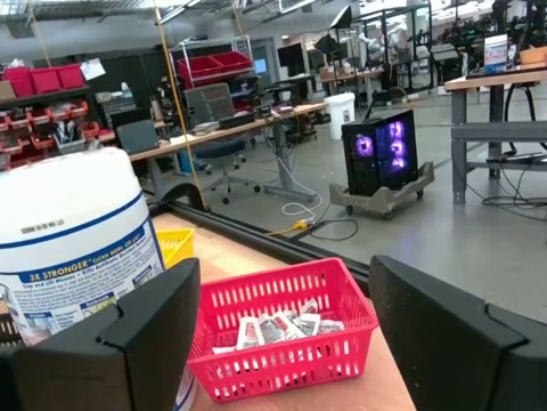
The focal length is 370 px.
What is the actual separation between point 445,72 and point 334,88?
1.262 m

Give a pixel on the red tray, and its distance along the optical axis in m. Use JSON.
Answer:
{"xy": [279, 325], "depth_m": 0.367}

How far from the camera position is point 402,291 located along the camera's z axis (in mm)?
88

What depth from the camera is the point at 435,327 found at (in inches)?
3.01

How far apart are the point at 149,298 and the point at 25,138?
210.4 cm

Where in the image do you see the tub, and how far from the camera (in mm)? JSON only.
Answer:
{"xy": [64, 246], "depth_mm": 179}

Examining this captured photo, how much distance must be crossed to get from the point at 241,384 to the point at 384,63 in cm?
489.2

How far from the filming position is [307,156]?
13.916 ft

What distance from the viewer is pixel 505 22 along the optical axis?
6.217 ft

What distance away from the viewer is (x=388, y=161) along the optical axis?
2670 millimetres

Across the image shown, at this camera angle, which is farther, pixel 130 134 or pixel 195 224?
pixel 130 134

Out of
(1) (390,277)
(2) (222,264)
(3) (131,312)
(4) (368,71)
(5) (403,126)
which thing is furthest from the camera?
(4) (368,71)

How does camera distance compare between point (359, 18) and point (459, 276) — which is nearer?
point (459, 276)

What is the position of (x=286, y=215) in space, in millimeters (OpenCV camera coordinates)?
(94, 74, 2831)

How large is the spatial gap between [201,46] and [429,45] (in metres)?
2.603

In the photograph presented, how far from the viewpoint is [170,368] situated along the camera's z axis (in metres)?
0.078

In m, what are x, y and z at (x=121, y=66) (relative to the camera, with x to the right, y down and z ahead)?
(-1.605, -1.460, 3.775)

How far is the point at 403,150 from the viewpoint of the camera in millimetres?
2751

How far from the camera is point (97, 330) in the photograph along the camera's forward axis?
2.40 inches
